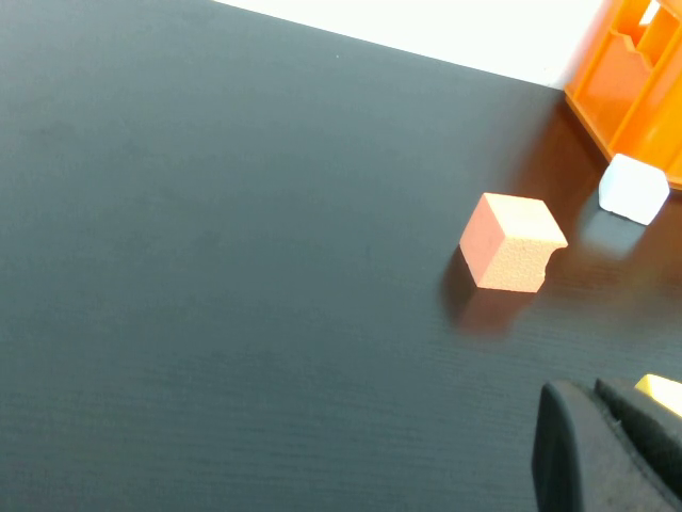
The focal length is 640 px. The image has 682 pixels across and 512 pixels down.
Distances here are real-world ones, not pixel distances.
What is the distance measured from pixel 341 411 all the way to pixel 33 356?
0.122 meters

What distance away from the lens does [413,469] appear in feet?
0.834

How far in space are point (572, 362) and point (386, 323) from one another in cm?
9.8

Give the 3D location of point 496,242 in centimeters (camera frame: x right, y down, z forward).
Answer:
(8.4, -1.2, 34.0)

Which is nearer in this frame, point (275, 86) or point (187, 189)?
point (187, 189)

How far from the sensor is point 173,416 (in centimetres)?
24.5

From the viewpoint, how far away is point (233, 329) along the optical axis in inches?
11.26

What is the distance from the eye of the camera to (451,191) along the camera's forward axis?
424 mm

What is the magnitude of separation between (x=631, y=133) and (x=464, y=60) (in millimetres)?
173

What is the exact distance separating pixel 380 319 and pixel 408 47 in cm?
35.9

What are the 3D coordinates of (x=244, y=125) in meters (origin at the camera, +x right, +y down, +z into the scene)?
(-0.060, -0.092, 0.422)

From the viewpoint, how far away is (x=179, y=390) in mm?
254

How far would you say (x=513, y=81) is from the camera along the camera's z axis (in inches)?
23.80

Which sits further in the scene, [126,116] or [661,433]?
[126,116]

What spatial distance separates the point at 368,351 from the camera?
0.296 metres

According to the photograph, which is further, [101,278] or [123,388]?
[101,278]

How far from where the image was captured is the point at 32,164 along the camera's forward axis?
337 millimetres

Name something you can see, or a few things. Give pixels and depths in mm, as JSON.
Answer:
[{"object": "orange cube", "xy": [509, 242], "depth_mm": 334}]
